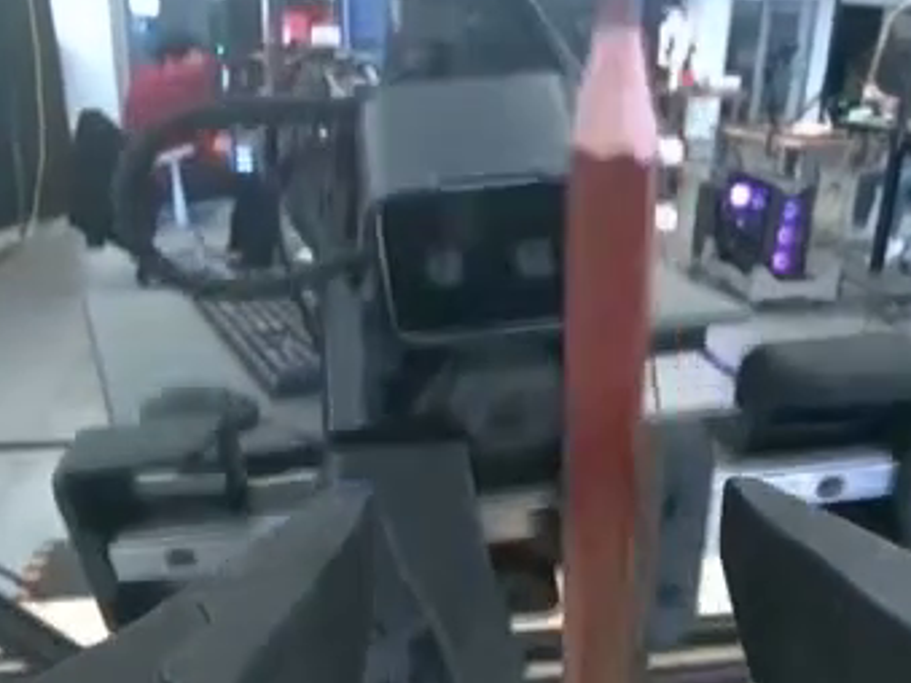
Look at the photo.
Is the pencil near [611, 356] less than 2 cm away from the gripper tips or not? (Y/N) N
